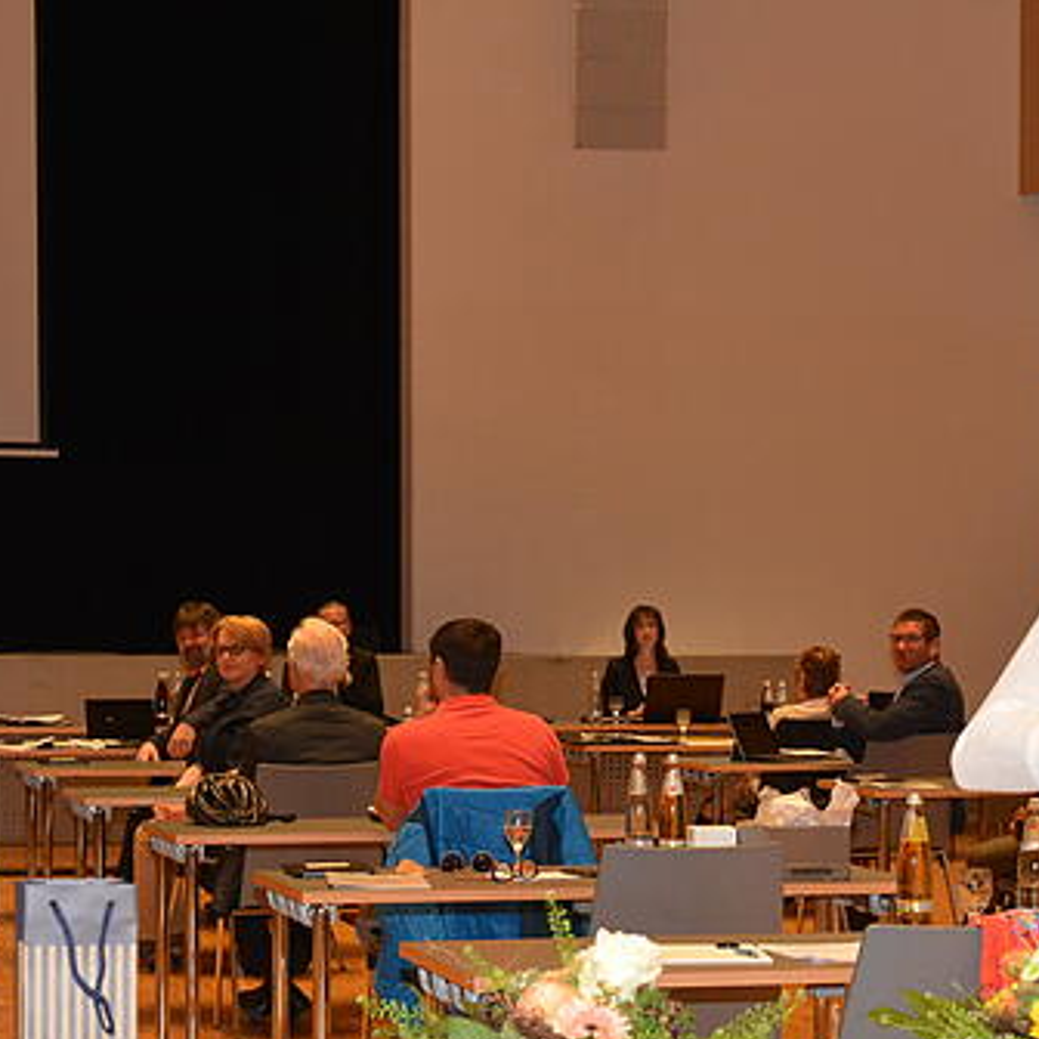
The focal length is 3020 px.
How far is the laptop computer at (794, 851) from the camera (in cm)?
730.9
